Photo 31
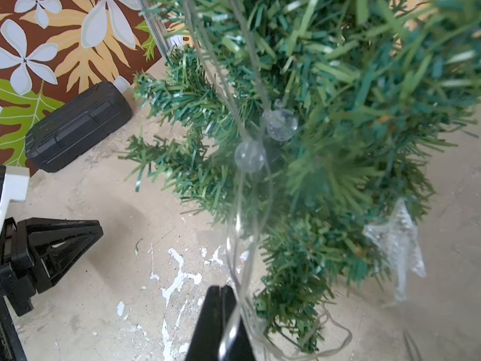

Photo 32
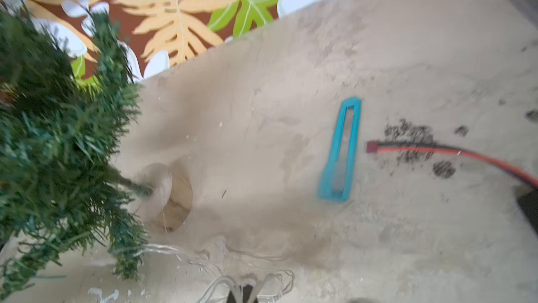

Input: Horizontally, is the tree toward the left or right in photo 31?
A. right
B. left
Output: A
